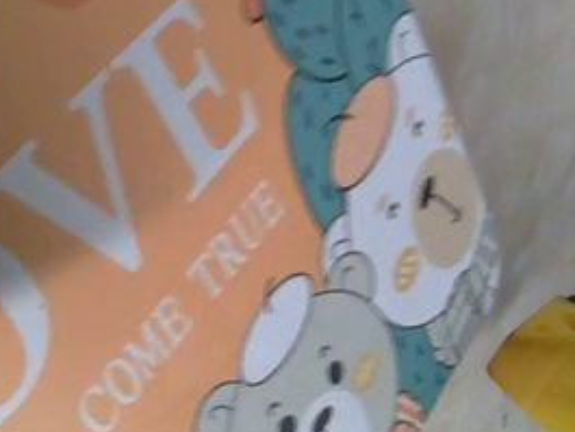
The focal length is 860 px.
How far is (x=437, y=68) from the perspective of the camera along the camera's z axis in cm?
29.9

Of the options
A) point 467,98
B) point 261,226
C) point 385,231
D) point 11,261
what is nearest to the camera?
point 11,261

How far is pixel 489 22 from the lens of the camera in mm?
321

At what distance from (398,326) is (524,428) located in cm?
24.3

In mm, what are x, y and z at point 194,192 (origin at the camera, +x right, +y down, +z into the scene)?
(-13, -3, 121)

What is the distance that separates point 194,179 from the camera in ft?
0.395

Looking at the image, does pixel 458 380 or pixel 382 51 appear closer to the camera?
pixel 382 51

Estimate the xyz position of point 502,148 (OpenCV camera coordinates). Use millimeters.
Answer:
(82, -26, 339)

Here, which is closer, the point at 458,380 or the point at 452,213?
the point at 452,213

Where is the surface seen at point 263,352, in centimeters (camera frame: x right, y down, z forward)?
(-0.4, 2.1, 13.7)

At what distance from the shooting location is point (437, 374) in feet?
0.581

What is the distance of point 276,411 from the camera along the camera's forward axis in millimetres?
140

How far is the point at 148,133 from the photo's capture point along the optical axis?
0.113 meters

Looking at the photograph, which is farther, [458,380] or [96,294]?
[458,380]

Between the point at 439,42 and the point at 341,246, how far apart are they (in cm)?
16.9

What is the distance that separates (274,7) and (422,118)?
45 mm

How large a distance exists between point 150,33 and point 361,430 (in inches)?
3.34

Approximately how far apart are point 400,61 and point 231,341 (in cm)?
6.0

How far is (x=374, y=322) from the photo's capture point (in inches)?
6.22

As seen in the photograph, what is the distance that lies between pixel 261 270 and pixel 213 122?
0.026 m

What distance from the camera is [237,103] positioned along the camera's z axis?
0.410ft

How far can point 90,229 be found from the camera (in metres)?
0.108

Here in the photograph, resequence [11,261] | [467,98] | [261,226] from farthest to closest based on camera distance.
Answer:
1. [467,98]
2. [261,226]
3. [11,261]
